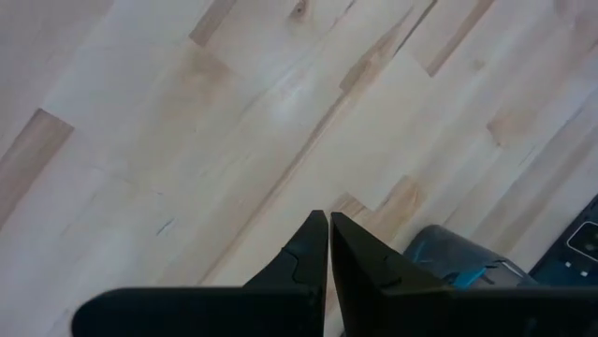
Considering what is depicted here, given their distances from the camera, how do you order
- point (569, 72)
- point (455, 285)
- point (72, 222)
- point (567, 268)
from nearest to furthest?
1. point (72, 222)
2. point (455, 285)
3. point (569, 72)
4. point (567, 268)

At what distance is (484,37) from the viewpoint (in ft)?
0.911

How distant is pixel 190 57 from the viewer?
212 mm

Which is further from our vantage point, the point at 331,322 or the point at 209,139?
the point at 331,322

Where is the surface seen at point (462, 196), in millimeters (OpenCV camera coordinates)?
(179, 30, 329)

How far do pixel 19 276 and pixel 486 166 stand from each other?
43.0 centimetres

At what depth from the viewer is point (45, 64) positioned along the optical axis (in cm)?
18.9

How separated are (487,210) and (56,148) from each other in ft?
1.354

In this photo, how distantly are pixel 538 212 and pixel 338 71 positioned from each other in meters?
0.330

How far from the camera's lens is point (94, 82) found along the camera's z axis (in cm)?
19.9

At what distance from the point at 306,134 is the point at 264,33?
0.274ft

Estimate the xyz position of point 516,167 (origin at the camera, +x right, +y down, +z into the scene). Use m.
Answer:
(0.247, -0.002, 0.340)

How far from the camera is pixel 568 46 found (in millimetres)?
311

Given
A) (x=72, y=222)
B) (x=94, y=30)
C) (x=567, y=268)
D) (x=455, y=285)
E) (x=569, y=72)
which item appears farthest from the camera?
(x=567, y=268)

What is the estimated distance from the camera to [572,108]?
0.339m

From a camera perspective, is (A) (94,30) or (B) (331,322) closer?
(A) (94,30)

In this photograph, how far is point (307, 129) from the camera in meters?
0.253

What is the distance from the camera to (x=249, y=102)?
0.764ft

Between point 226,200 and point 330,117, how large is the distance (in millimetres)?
112

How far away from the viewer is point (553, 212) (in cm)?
38.5

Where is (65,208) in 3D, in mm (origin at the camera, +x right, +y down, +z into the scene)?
(-168, 29, 216)

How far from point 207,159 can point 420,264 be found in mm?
238

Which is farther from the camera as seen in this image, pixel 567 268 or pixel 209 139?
pixel 567 268
